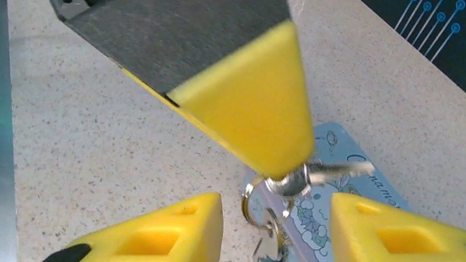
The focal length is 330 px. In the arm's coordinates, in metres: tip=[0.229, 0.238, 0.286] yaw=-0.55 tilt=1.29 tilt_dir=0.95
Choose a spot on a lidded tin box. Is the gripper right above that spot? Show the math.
Lidded tin box: at (371, 184)
Where the gripper would land: below the image
Offset right in the image: about 0.149 m
Offset up in the image: about 0.138 m
Image right, in the arm's axes = (cos(yaw), sin(yaw)) = (cos(-0.55), sin(-0.55)) = (0.853, -0.523)
Image up, in the arm's axes = (-sin(yaw), cos(yaw)) = (0.523, 0.853)
Move = offset right * image right + offset up * image up = 0.149 * (0.853, -0.523) + 0.138 * (0.523, 0.853) = (0.199, 0.040) m
Target = tip + move = (0.229, 0.238) + (0.199, 0.040) = (0.428, 0.278) m
Distance to move = sqrt(0.199^2 + 0.040^2) = 0.203 m
Lined up (within 0.02 m)? 0.203 >= 0.02, so no
